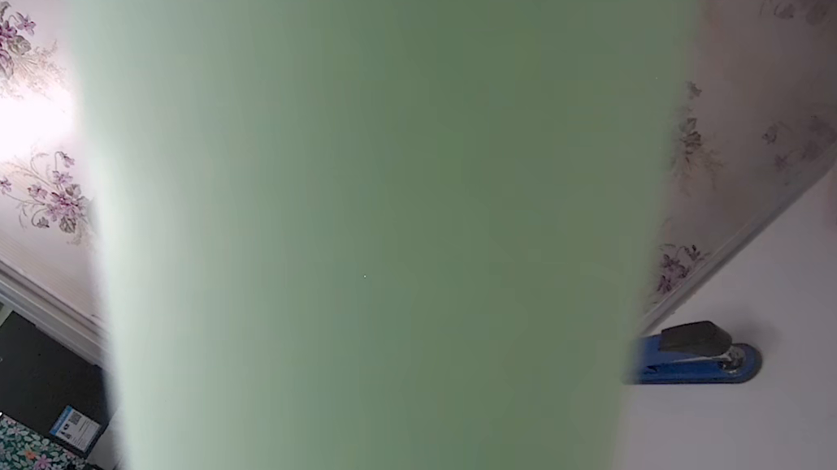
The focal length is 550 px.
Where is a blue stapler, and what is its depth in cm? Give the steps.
Pixel: (693, 353)
Opposite edges: (697, 322), (697, 383)
Apparent size = 383 − 322 = 61 px
Actual size ≈ 6.6 cm
Distance from the camera = focal length × actual size ÷ apparent size = 550 × 6.6 ÷ 61 = 59.5 cm
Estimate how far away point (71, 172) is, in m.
0.731
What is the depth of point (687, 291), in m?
0.710
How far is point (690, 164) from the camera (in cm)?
70.5
